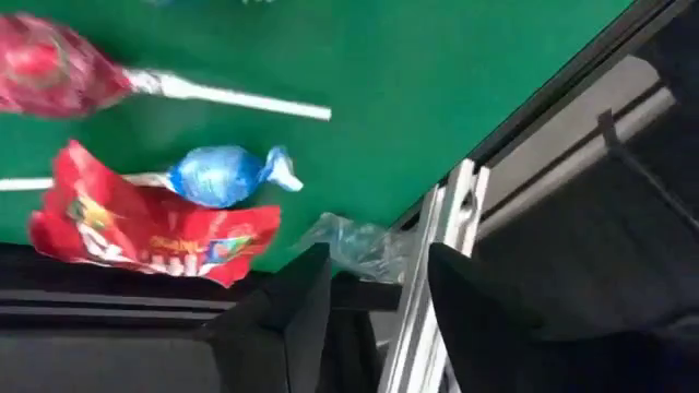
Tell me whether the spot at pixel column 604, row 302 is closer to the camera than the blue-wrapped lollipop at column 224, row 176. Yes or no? No
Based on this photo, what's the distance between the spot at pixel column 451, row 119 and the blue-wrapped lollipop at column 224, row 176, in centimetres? Best guess: 8.2 centimetres.
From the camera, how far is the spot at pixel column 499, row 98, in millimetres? I'd say 126 millimetres.
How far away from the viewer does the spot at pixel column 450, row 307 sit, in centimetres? 8.8 centimetres from the camera.
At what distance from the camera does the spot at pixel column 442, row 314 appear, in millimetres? The depth is 94 millimetres.
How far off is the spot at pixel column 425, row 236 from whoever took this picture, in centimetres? Approximately 14.9 centimetres.
